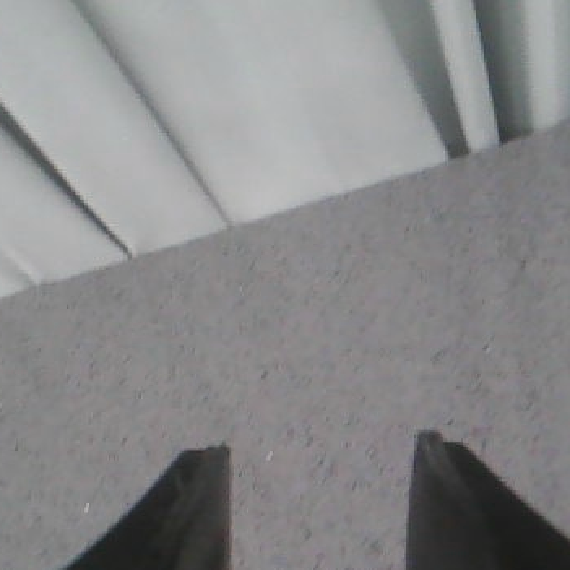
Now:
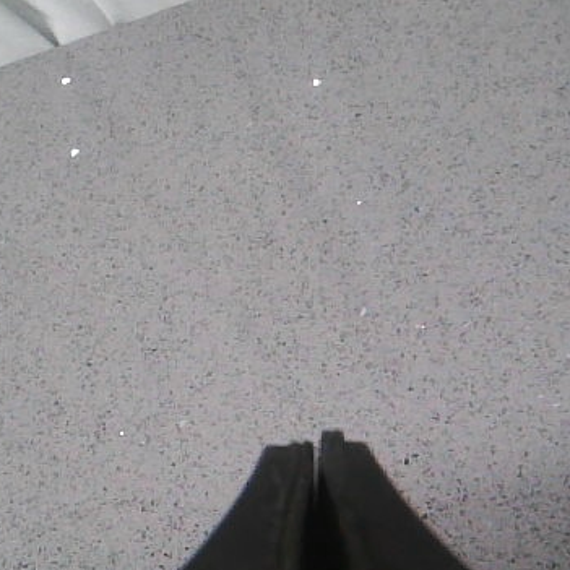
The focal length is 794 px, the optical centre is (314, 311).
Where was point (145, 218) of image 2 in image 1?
[68, 473]
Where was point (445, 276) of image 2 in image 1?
[347, 530]
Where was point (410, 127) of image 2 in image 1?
[310, 387]
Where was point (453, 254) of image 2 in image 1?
[354, 507]
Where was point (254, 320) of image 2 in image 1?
out of view
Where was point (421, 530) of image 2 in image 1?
on the gripper
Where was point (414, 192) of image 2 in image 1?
[317, 448]
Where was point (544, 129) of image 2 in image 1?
[424, 391]
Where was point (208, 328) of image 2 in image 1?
out of view
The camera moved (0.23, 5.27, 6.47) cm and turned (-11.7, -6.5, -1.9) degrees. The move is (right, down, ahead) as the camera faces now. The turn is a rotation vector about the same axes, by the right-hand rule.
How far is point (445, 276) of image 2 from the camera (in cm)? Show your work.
Match in image 1: (347, 530)
Lens distortion: small
Corrected for the turn = (347, 530) rotated by (11.7, 6.5, 1.9) degrees = (431, 366)
Disparity in y = 366 - 276 = 90 px
Pixels from centre = 366 - 311 = 55 px
Depth = (focal length × move down - pixels from centre × move ahead) / disparity = (794 × 5.27 - 55 × 6.47) / 90 = (4184.38 - 355.85) / 90 = 3828.53 / 90 = 42.5 cm
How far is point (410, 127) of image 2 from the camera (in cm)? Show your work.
Match in image 1: (310, 387)
Lens distortion: small
Corrected for the turn = (310, 387) rotated by (11.7, 6.5, 1.9) degrees = (401, 225)
Disparity in y = 225 - 127 = 98 px
Pixels from centre = 225 - 311 = -86 px
Depth = (focal length × move down - pixels from centre × move ahead) / disparity = (794 × 5.27 - (-86) × 6.47) / 98 = (4184.38 - (-556.42)) / 98 = 4740.8 / 98 = 48.4 cm
